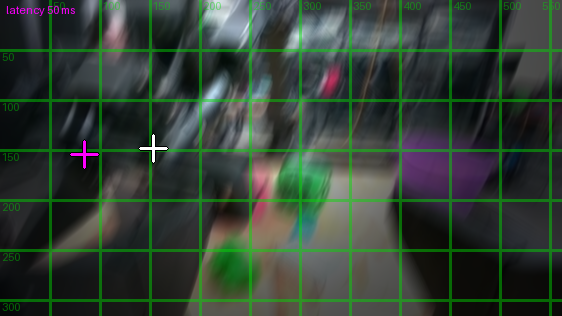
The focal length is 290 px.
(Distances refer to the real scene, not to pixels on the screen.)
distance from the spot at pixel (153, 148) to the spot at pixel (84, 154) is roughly 0.064 metres
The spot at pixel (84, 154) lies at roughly 0.226 metres from the camera.
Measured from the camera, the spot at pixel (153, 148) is 0.210 metres away.
